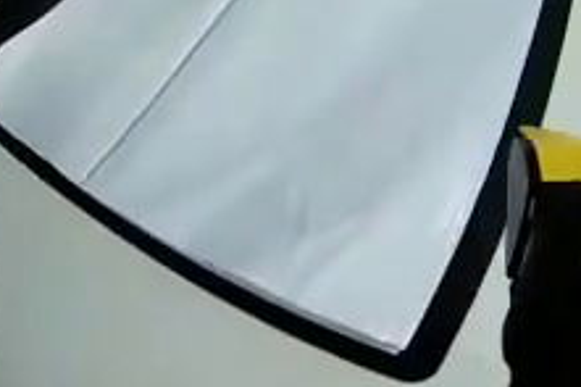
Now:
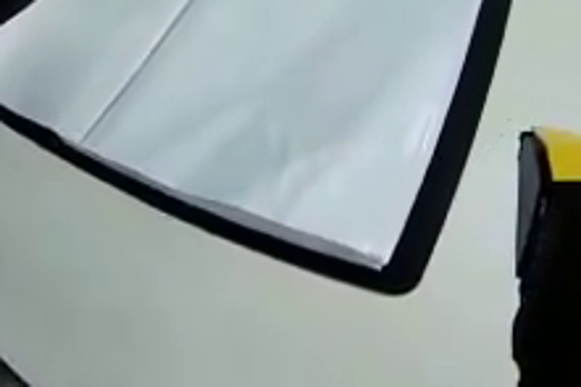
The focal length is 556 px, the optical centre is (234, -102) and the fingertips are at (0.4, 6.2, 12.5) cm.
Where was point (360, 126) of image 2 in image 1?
[389, 195]
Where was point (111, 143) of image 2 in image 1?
[116, 188]
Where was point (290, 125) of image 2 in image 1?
[311, 186]
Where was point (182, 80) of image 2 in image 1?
[197, 121]
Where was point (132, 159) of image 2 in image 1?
[138, 209]
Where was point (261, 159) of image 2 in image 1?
[278, 224]
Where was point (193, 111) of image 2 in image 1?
[207, 160]
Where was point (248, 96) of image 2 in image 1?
[268, 147]
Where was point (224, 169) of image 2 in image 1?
[237, 232]
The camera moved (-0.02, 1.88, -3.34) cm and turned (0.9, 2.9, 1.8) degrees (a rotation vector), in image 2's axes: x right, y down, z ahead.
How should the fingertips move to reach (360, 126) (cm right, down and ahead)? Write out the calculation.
In image 1: (389, 195)
Lens distortion: too large to triangulate
Estimated depth: about 23.0 cm
Right of the camera: about 5.6 cm
Down from the camera: about 10.2 cm
Offset = (right, down, depth) - fingertips = (5.6, 10.2, 23.0) - (0.4, 6.2, 12.5) = (5.2, 4.0, 10.5) cm
Would the fingertips close on that exact spot? no
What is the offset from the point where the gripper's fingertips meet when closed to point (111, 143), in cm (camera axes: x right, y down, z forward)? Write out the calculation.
In image 1: (116, 188)
Lens distortion: too large to triangulate
Estimated depth: about 28.2 cm
Right of the camera: about -6.8 cm
Down from the camera: about 13.6 cm
Offset = (right, down, depth) - fingertips = (-6.8, 13.6, 28.2) - (0.4, 6.2, 12.5) = (-7.2, 7.4, 15.7) cm
Would the fingertips close on that exact spot? no
